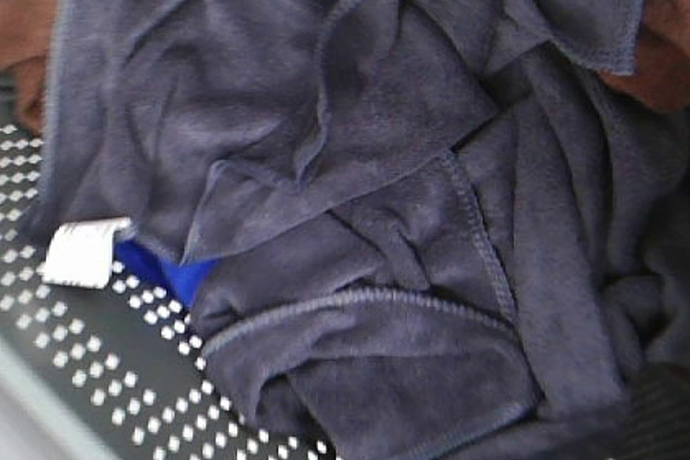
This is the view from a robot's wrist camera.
1. Assuming the towel at (x=359, y=182) stays put, should the small white tag at (x=83, y=253) be carried down or up in the picture to reach it?
up
2. With the towel at (x=359, y=182) as the fixed target, is the blue cloth at (x=170, y=277) moved down or up in the image?
up
3. Toward the towel at (x=359, y=182): must the blue cloth at (x=170, y=277) shift left or right in the frame?
right
